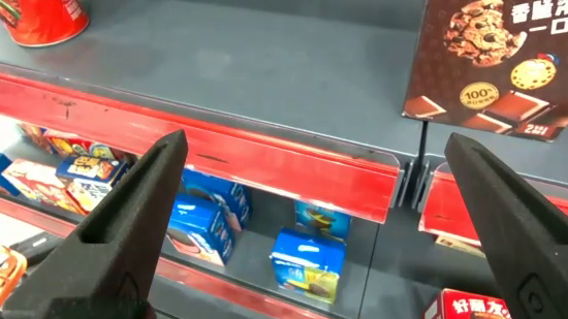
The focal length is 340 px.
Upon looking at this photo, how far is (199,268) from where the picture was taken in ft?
1.857

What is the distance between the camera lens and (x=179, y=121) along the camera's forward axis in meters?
0.237

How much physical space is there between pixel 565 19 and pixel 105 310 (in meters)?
0.196

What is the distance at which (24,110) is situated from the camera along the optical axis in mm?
299

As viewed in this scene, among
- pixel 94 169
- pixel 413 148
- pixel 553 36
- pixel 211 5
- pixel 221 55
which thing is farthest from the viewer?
pixel 94 169

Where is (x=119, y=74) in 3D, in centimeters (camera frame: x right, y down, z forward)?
(-13.0, -6.7, 26.9)

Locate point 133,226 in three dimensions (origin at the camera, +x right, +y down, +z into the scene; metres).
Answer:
(-0.035, 0.015, 0.079)

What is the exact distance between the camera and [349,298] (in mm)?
529

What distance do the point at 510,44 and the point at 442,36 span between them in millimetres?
32

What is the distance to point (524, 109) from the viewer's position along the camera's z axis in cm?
18.1

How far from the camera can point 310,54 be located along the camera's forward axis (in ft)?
0.867

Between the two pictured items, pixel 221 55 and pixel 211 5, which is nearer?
pixel 221 55

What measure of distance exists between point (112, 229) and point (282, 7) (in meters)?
0.284

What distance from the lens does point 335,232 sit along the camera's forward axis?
570 millimetres

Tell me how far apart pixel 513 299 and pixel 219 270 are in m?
0.528

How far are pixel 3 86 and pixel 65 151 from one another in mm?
479

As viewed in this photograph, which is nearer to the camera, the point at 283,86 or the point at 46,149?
the point at 283,86

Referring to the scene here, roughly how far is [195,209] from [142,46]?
27.1 centimetres

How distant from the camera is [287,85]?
0.244 meters

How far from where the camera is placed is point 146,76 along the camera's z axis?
26.4 cm

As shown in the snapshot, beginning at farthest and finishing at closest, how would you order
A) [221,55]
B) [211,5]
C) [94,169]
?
[94,169] > [211,5] > [221,55]

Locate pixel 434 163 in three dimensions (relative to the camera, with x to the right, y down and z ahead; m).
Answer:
(0.088, 0.002, 0.194)

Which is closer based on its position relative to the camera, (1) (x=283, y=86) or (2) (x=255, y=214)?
(1) (x=283, y=86)
